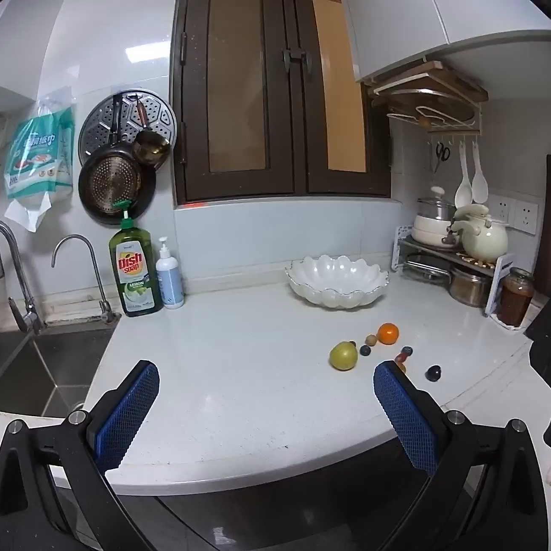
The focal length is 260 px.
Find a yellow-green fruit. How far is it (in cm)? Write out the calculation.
Location: (343, 356)
Edges: (343, 341), (343, 370)
Apparent size = 370 − 341 = 29 px
True size ≈ 4.9 cm
Depth = focal length × true size / apparent size = 260 × 4.9 / 29 = 43.9 cm
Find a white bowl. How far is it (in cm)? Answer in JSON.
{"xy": [329, 282], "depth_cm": 77.1}
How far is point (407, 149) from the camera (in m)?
0.752
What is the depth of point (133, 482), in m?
0.222
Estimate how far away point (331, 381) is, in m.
0.399
